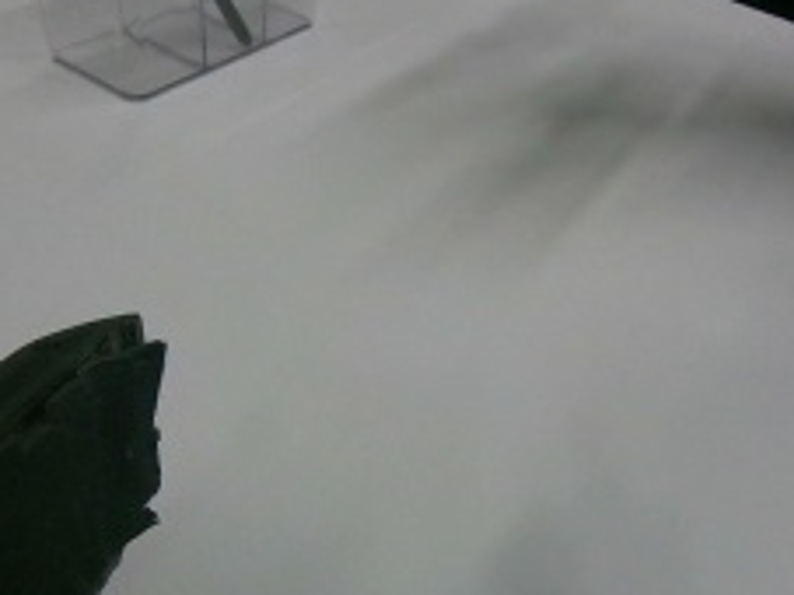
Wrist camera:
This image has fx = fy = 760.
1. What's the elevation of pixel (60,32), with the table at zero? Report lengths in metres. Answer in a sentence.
Its height is 0.016 metres.
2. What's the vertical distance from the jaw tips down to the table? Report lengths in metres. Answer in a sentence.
The tips are 0.107 metres up.
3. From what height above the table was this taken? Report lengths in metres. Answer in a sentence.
The camera is at 0.190 metres.
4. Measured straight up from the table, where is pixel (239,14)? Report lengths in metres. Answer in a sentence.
Its height is 0.022 metres.
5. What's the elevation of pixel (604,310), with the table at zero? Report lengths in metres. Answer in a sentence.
It's 0.000 metres up.
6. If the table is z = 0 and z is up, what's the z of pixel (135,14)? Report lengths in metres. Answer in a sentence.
It's 0.037 metres up.
